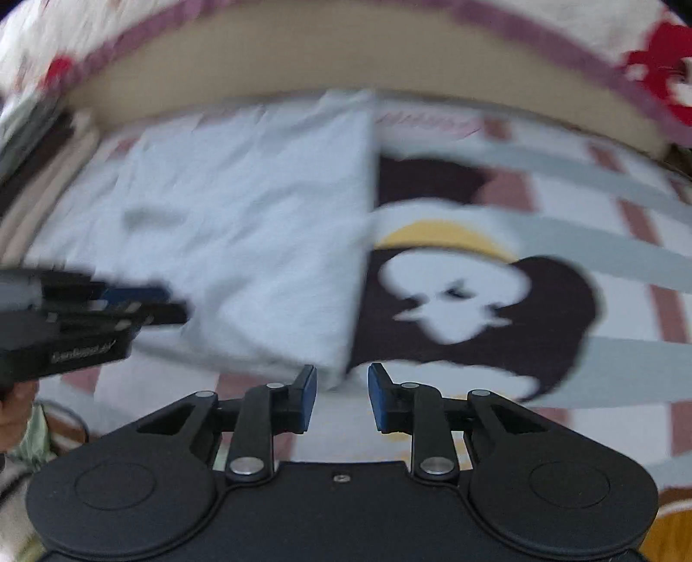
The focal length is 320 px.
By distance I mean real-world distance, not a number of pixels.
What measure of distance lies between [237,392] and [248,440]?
0.17m

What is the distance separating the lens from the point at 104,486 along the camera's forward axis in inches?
1.59

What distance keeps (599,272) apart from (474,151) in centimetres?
21.3

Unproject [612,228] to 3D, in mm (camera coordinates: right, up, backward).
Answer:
(336, 90, -282)

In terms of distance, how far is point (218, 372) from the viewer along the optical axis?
0.766ft

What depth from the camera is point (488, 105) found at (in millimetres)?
370

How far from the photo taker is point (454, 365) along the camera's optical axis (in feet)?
0.77

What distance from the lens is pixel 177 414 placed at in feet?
0.25

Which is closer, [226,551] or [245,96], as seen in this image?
[226,551]

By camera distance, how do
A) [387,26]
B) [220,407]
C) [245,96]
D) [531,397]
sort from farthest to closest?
[245,96] > [387,26] > [531,397] > [220,407]

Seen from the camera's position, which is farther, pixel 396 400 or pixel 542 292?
pixel 542 292

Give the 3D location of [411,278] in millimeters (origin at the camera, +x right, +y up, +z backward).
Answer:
(62, 20, -273)

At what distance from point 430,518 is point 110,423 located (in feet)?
0.90

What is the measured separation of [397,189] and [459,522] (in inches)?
12.74

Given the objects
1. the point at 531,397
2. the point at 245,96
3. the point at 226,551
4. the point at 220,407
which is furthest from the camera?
the point at 245,96

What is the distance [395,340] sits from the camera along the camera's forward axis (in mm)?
248

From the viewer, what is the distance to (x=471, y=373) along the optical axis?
0.23 meters

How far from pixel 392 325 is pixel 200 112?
0.50 m

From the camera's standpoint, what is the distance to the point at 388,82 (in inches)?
15.30

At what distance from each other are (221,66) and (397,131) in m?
0.30

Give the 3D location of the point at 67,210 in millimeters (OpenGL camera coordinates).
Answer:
(-466, 156, -392)

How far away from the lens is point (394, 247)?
28.6 centimetres

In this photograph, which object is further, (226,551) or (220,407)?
(220,407)
